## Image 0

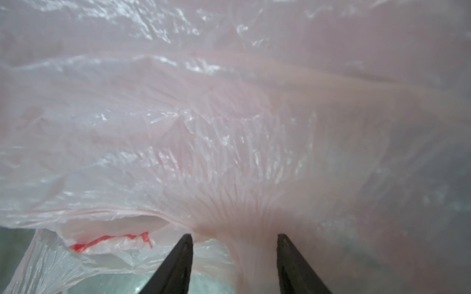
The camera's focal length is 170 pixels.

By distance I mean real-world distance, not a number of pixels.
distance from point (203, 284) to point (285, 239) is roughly 0.09 meters
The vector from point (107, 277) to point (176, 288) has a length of 0.12 meters.
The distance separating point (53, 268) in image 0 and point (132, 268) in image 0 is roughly 0.07 meters.
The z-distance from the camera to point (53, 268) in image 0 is 0.14 meters.
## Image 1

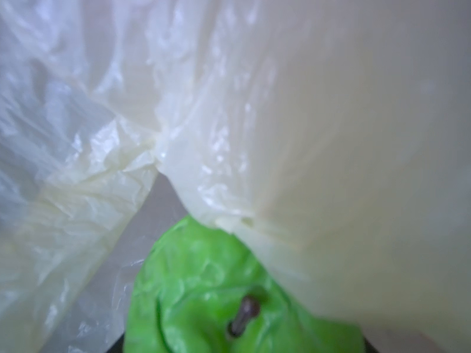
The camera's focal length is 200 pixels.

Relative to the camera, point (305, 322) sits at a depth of 0.06 meters.
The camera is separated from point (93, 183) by 0.08 meters.
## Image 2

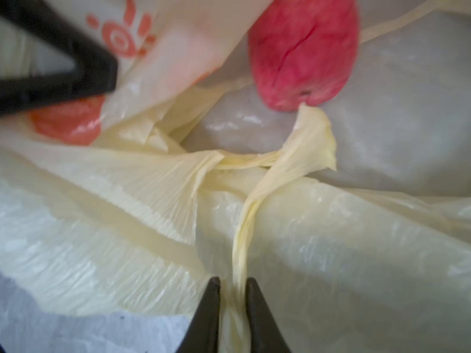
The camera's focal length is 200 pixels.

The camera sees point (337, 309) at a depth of 0.12 meters.
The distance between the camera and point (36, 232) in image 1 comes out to 0.08 meters.
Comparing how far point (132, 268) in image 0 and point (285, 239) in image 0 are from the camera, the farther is point (132, 268) in image 0.
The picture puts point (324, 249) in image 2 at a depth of 0.13 meters.
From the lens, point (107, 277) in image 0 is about 0.14 meters away.
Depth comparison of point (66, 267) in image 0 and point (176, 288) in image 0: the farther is point (66, 267) in image 0.
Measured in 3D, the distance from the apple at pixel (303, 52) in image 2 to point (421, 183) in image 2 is 0.11 meters.
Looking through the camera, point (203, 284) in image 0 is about 0.14 meters away.
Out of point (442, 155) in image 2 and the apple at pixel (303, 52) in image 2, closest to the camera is the apple at pixel (303, 52) in image 2.
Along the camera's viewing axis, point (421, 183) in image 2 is 0.13 meters out.
